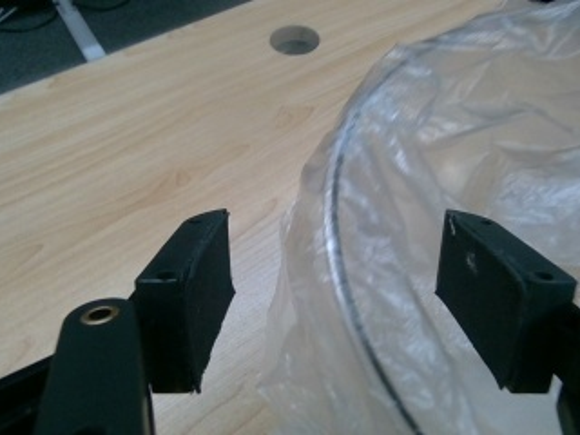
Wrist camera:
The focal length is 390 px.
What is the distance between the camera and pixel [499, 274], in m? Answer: The camera is 0.075 m from pixel [499, 274].
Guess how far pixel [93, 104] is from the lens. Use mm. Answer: That's 345 mm.
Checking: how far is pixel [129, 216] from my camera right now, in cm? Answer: 28.2 cm, roughly.
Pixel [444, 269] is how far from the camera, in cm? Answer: I'd estimate 9.9 cm.
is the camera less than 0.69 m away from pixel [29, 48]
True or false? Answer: false
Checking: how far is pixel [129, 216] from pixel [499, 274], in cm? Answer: Just about 25.8 cm.
